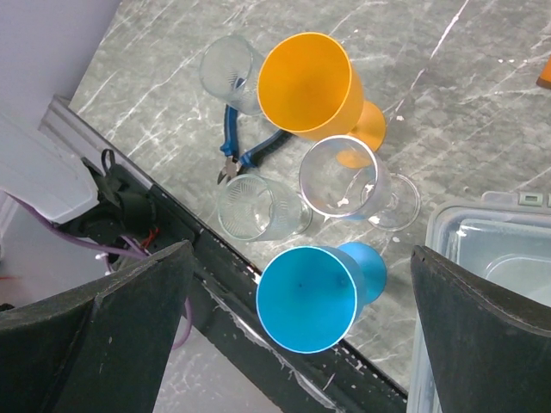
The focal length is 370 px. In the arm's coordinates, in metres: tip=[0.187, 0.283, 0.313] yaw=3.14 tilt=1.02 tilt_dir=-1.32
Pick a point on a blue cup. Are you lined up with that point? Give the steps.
Blue cup: pixel (321, 281)
Where the gripper would land, going straight down: (411, 245)
Offset right in the picture ≈ -0.081 m
Offset up in the picture ≈ -0.037 m
Picture right, in the arm's axes = (cos(yaw), sin(yaw)) = (cos(3.14), sin(3.14)) = (-1.000, 0.002)
Picture up, in the arm's axes = (-sin(yaw), cos(yaw)) = (-0.002, -1.000)
Move = offset right * picture right + offset up * picture up = -0.081 * (-1.000, 0.002) + (-0.037) * (-0.002, -1.000) = (0.081, 0.037) m
Target = tip + move = (0.187, 0.283) + (0.081, 0.037) = (0.268, 0.320) m
Distance to move = sqrt(0.081^2 + 0.037^2) = 0.089 m
Lined up (within 0.02 m)? 0.089 >= 0.02, so no
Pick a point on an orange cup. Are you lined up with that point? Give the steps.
Orange cup: pixel (313, 103)
Where the gripper would land, going straight down: (411, 245)
Offset right in the picture ≈ -0.078 m
Offset up in the picture ≈ 0.144 m
Picture right, in the arm's axes = (cos(yaw), sin(yaw)) = (cos(3.14), sin(3.14)) = (-1.000, 0.002)
Picture up, in the arm's axes = (-sin(yaw), cos(yaw)) = (-0.002, -1.000)
Move = offset right * picture right + offset up * picture up = -0.078 * (-1.000, 0.002) + 0.144 * (-0.002, -1.000) = (0.078, -0.144) m
Target = tip + move = (0.187, 0.283) + (0.078, -0.144) = (0.265, 0.139) m
Distance to move = sqrt(0.078^2 + (-0.144)^2) = 0.164 m
Lined up (within 0.02 m)? 0.164 >= 0.02, so no
